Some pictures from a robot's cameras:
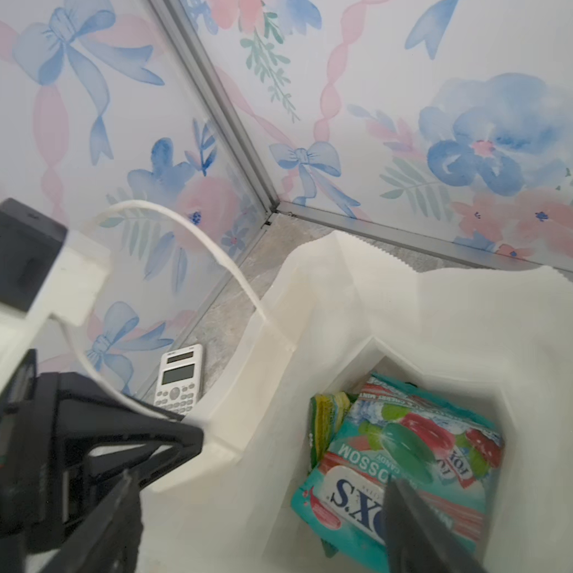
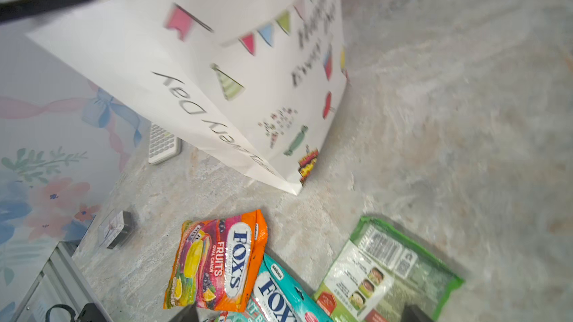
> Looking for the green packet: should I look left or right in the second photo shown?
Right.
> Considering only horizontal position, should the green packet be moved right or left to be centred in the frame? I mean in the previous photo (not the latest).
Left.
